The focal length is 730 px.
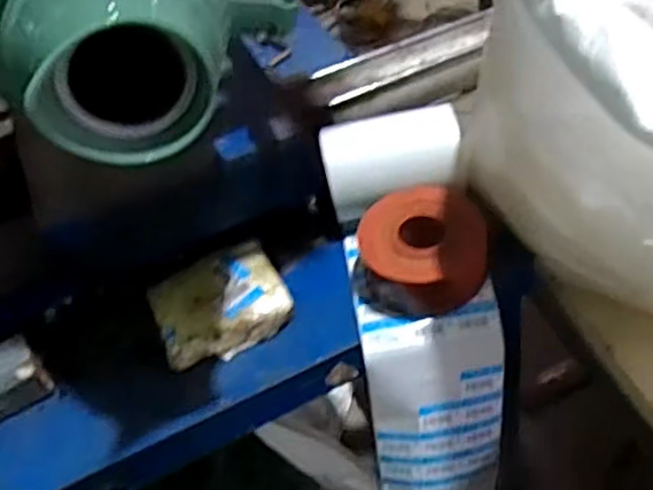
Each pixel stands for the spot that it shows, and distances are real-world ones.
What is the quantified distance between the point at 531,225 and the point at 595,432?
2.027ft

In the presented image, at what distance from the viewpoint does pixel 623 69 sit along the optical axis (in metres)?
0.330

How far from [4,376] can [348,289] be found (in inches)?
10.25

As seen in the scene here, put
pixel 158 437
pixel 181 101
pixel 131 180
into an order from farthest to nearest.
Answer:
pixel 131 180, pixel 158 437, pixel 181 101

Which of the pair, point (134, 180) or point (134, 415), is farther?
point (134, 180)

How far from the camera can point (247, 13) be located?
45.2 cm

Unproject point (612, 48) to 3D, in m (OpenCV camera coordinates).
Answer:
(0.135, -0.092, 0.334)

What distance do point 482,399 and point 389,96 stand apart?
0.918 feet

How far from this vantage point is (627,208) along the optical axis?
0.398 m

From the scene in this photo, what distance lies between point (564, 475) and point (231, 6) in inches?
33.89

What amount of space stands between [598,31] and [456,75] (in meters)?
0.328

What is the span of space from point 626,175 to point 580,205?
73mm

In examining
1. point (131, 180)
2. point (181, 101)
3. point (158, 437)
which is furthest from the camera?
point (131, 180)

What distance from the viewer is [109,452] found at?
541mm

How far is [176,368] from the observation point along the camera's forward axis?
0.570 metres

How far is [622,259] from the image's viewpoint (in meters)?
0.453

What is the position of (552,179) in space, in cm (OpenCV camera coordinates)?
(14.8, -4.3, 46.2)

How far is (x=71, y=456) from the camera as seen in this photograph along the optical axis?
547 mm

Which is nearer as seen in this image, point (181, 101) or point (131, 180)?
point (181, 101)

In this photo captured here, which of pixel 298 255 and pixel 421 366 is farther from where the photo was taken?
pixel 298 255

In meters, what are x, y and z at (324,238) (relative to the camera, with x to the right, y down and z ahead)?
(0.001, -0.005, 0.650)

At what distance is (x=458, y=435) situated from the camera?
593mm

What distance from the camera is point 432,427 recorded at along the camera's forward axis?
0.585 metres
